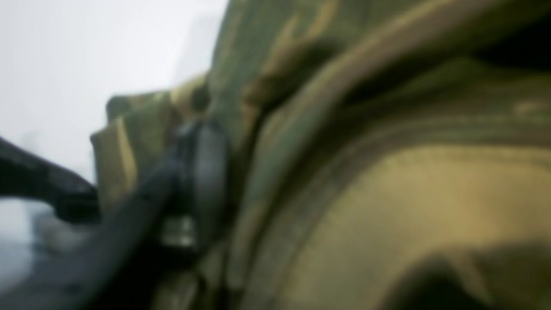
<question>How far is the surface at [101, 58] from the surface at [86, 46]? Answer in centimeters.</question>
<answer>Approximately 1.3 cm.</answer>
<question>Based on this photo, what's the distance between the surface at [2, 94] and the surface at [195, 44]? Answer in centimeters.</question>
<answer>Best guess: 12.3 cm.</answer>
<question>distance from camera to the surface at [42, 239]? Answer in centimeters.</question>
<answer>Depth: 19.2 cm.</answer>
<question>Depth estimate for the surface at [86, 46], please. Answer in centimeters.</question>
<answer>About 19.9 cm.</answer>
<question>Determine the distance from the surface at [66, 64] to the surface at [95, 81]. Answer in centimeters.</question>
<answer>My estimate is 2.2 cm.</answer>
